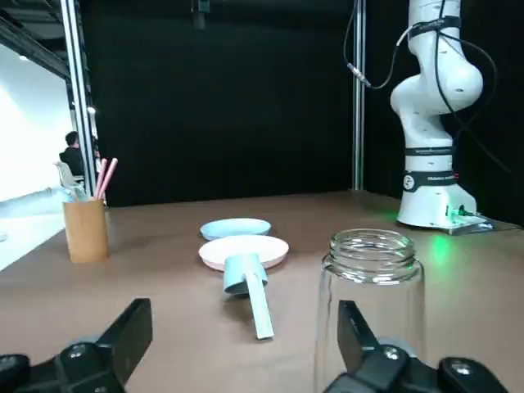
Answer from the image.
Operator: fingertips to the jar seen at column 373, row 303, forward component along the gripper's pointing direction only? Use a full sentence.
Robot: Along where the gripper points, the separation between its tips and the jar seen at column 373, row 303 is 4.0 cm.
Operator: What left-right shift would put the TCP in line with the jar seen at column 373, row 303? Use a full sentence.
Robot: Measured left/right from the fingertips, the jar seen at column 373, row 303 sits 7.6 cm right.
